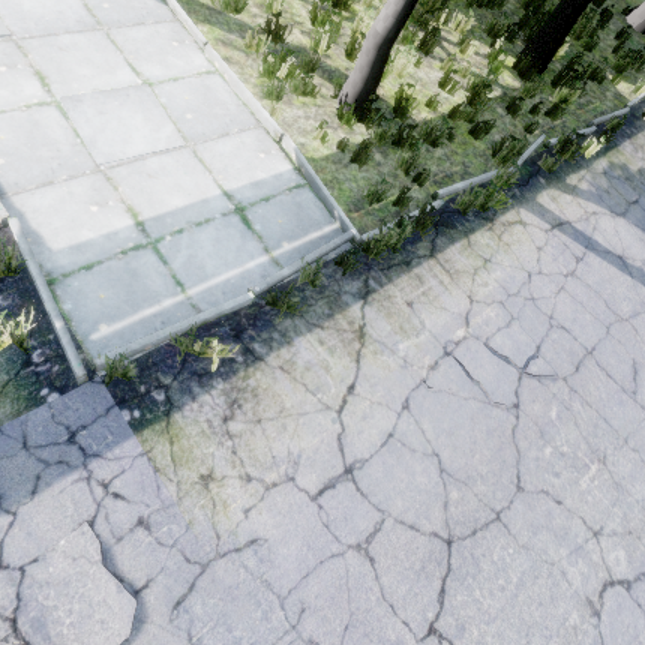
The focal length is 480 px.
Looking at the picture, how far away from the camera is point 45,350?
4086 mm

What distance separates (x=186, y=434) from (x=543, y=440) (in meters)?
3.72

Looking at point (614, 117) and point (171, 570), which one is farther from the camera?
point (614, 117)

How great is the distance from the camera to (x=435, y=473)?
468 centimetres

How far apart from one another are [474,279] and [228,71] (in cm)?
408

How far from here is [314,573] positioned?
4003 millimetres

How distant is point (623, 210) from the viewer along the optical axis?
301 inches

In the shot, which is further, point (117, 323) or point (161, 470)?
point (117, 323)

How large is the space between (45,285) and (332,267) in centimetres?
273

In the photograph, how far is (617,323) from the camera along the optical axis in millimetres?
6402

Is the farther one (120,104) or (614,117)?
(614,117)

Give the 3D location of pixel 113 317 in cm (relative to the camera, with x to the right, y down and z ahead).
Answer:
(-185, -6, 436)

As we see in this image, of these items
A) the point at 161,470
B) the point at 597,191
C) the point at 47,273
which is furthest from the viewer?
the point at 597,191

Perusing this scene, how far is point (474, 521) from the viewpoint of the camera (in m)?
4.60

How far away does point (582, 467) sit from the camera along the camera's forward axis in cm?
523

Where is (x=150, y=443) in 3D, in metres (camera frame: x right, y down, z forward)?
(-1.38, 0.96, 4.04)

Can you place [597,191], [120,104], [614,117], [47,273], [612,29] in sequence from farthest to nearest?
1. [612,29]
2. [614,117]
3. [597,191]
4. [120,104]
5. [47,273]

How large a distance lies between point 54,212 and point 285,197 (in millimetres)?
2346

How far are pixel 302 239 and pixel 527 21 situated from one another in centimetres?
771

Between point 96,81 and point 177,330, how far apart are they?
327 cm

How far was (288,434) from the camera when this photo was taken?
4.40 meters

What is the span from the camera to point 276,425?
174 inches

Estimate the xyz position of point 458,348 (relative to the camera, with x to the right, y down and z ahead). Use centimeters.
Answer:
(153, 28, 534)
